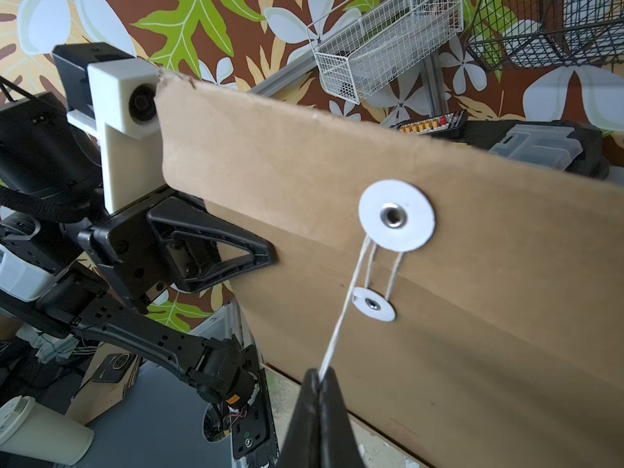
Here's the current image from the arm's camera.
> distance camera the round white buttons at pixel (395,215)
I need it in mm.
98
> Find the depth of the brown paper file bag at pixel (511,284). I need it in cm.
8.7
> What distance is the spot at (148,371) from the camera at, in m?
0.736
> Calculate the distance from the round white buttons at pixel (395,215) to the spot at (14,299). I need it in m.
0.518
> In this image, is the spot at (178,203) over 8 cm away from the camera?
Yes
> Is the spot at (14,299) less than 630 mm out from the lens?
Yes
